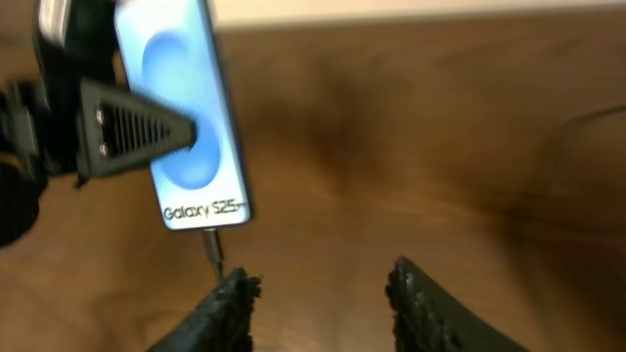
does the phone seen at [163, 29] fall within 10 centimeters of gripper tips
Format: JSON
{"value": false}
